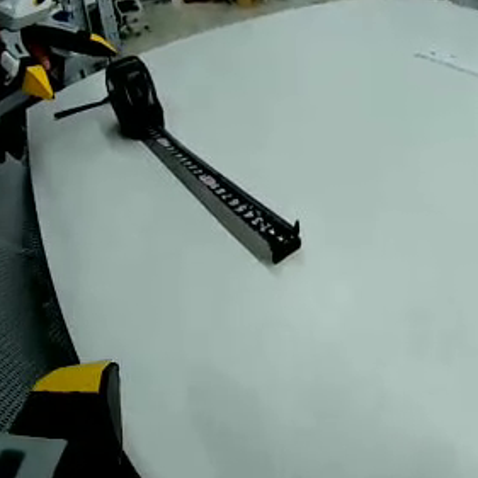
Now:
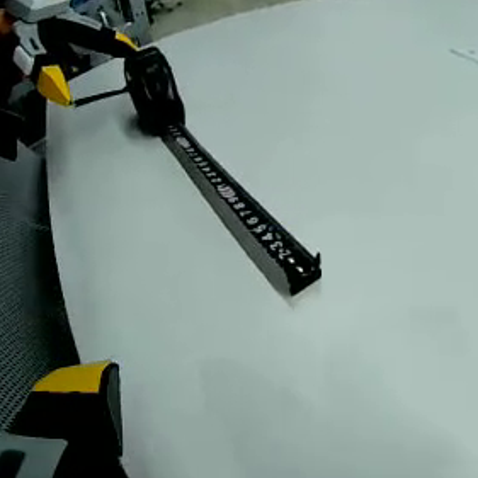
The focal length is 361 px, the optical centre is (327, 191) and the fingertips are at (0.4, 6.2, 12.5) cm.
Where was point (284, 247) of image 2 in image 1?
[265, 221]
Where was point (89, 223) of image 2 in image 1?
[75, 221]
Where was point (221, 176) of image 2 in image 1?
[202, 167]
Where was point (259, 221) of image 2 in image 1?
[240, 203]
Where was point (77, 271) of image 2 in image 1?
[67, 265]
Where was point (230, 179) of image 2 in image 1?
[211, 170]
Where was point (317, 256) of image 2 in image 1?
[295, 225]
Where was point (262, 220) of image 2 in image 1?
[243, 201]
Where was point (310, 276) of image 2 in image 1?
[290, 244]
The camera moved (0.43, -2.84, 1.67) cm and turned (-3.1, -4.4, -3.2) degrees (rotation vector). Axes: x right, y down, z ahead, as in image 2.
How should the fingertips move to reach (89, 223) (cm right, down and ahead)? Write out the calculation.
Same point in image 1: (75, 221)
Lens distortion: too large to triangulate
Depth by eye ≈ 26.1 cm
Right of the camera ≈ -20.5 cm
Down from the camera ≈ 2.8 cm
Offset = (right, down, depth) - fingertips = (-20.5, 2.8, 26.1) - (0.4, 6.2, 12.5) = (-20.9, -3.4, 13.6) cm
Between the fingers? no
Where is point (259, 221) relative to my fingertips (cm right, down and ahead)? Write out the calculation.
Same point in image 1: (240, 203)
Lens distortion: small
Without the rotation = (240, 203) rotated by (3.1, 4.4, 3.2) degrees = (269, 179)
Disparity in y = 179 - 221 = -42 px
Pixels from centre = 179 - 191 = -12 px
Depth = (focal length * move down - pixels from centre * move ahead) / disparity = (361 * (-2.84) - (-12) * 1.67) / (-42) = (-1025.24 - (-20.04)) / (-42) = -1005.2 / (-42) = 23.9 cm
Right of the camera = (x - centre x) * depth / focal length = (259 - 327) * 23.9 / 361 = -4.5 cm
Down from the camera = (y - centre y) * depth / focal length = (221 - 191) * 23.9 / 361 = 2.0 cm
Offset = (right, down, depth) - fingertips = (-4.5, 2.0, 23.9) - (0.4, 6.2, 12.5) = (-4.9, -4.2, 11.4) cm
Between the fingers? no
